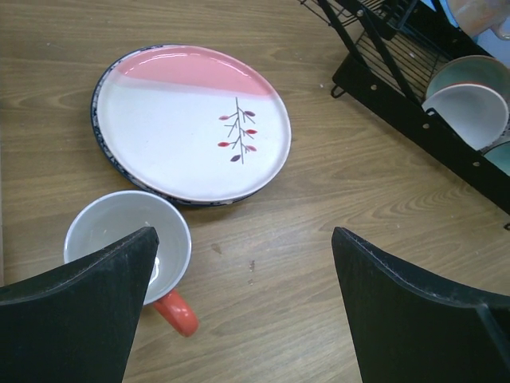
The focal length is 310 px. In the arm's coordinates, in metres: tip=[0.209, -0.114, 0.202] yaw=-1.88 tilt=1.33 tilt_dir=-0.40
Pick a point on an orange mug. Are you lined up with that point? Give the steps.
Orange mug: at (119, 213)
Where the gripper would land if lowered straight down: (189, 290)
Offset right in the picture: about -0.068 m
Offset up in the picture: about 0.042 m
Picture right, in the arm's axes = (cos(yaw), sin(yaw)) = (cos(-1.88), sin(-1.88)) = (-0.304, -0.953)
Picture up, in the arm's axes = (-sin(yaw), cos(yaw)) = (0.953, -0.304)
Move = offset right * picture right + offset up * picture up = -0.068 * (-0.304, -0.953) + 0.042 * (0.953, -0.304) = (0.061, 0.052) m
Goal = tip + move = (0.209, -0.114) + (0.061, 0.052) = (0.270, -0.062) m
Distance to move = sqrt(0.061^2 + 0.052^2) = 0.080 m
Lined up (within 0.02 m)? 0.080 >= 0.02, so no
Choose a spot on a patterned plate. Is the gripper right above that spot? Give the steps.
Patterned plate: at (192, 125)
Where the gripper would land if lowered straight down: (189, 290)
Offset right in the picture: about -0.017 m
Offset up in the picture: about 0.166 m
Picture right, in the arm's axes = (cos(yaw), sin(yaw)) = (cos(-1.88), sin(-1.88)) = (-0.304, -0.953)
Picture up, in the arm's axes = (-sin(yaw), cos(yaw)) = (0.953, -0.304)
Move = offset right * picture right + offset up * picture up = -0.017 * (-0.304, -0.953) + 0.166 * (0.953, -0.304) = (0.163, -0.034) m
Goal = tip + move = (0.209, -0.114) + (0.163, -0.034) = (0.372, -0.148) m
Distance to move = sqrt(0.163^2 + (-0.034)^2) = 0.167 m
Lined up (within 0.02 m)? 0.167 >= 0.02, so no
